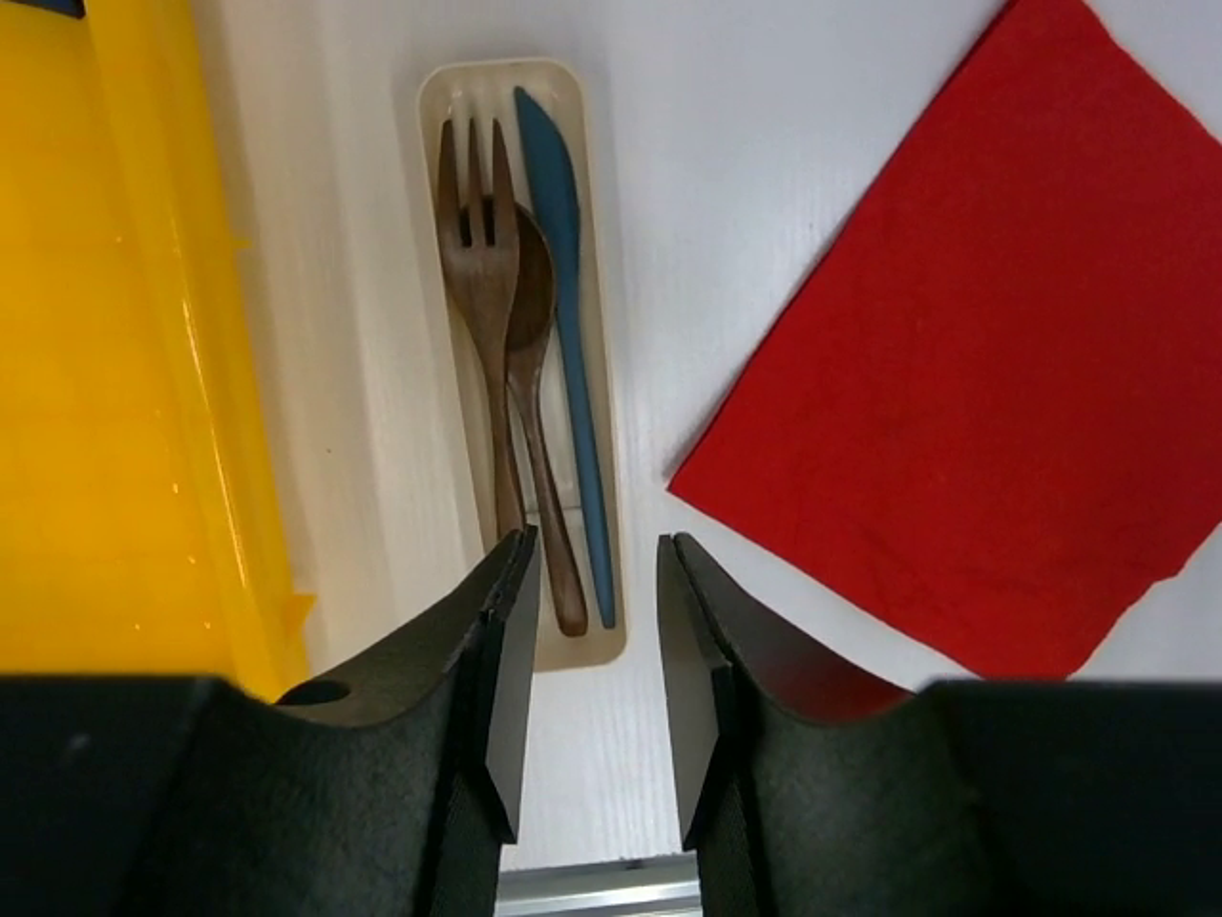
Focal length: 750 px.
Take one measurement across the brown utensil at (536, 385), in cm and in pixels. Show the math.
True span ≈ 15.2 cm
Opposite edges: (519, 207), (560, 629)
Span in the image = sqrt((560 - 519)^2 + (629 - 207)^2) = 424 px
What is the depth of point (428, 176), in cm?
23.3
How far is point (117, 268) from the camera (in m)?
0.234
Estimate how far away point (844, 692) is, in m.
0.073
